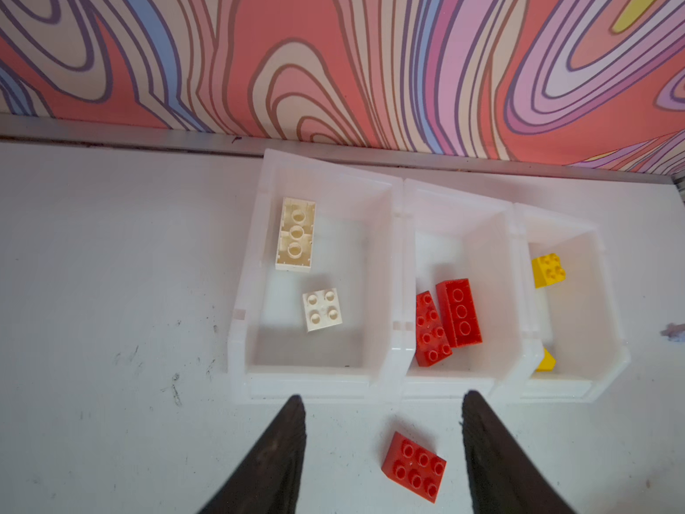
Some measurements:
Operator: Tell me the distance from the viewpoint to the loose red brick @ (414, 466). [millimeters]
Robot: Roughly 257 millimeters.
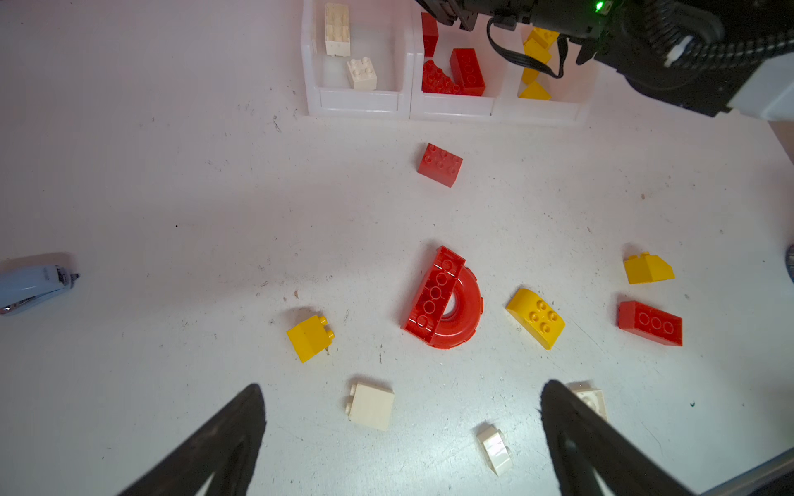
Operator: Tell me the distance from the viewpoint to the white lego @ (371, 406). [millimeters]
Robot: Roughly 267 millimeters.
